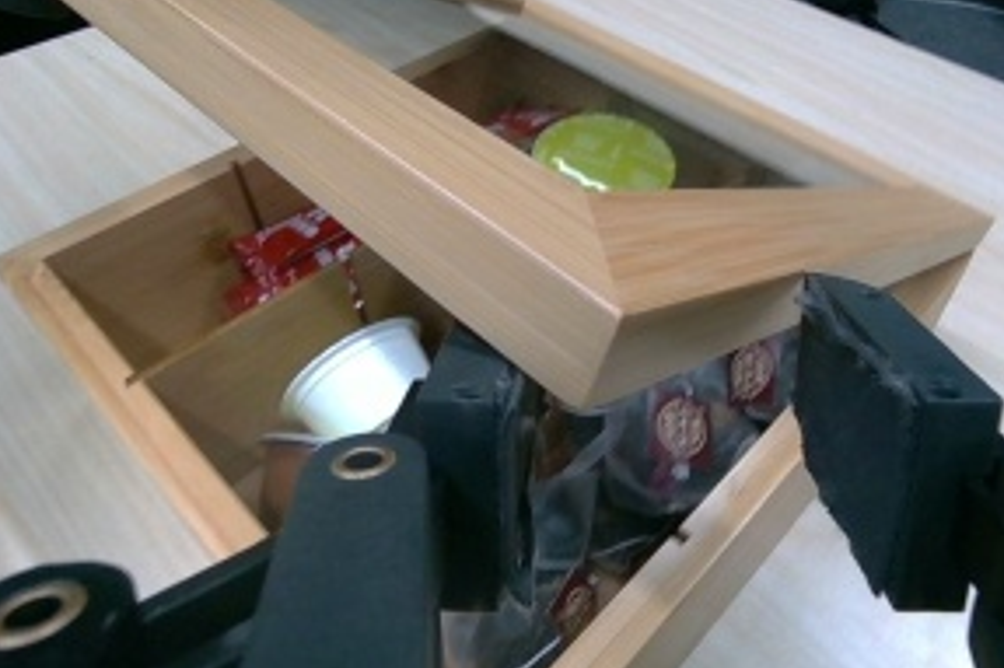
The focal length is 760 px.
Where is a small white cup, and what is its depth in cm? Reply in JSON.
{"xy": [344, 396], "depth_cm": 23.6}
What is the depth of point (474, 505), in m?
0.072
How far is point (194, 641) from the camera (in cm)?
6.0
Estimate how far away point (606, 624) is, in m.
0.168
